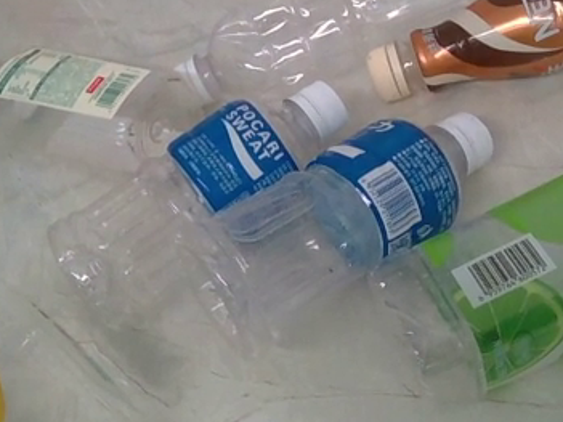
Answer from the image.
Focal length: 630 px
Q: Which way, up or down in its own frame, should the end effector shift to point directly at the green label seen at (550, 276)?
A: down
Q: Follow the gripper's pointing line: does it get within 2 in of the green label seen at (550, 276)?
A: no
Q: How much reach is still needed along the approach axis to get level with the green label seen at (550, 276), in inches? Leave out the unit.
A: 4.5
